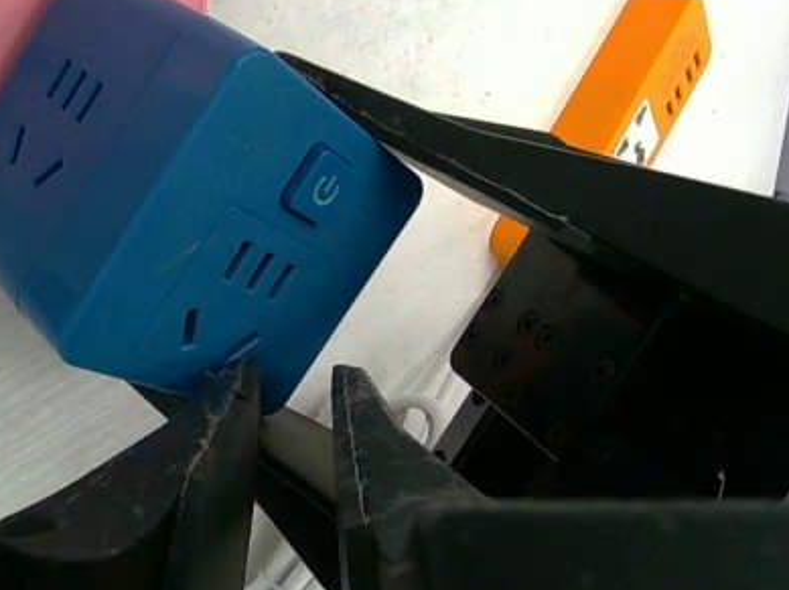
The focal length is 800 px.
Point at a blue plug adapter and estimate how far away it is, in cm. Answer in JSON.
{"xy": [173, 205], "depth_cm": 12.5}
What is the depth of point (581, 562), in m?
0.033
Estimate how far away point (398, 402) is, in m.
0.326
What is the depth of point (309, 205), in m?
0.143
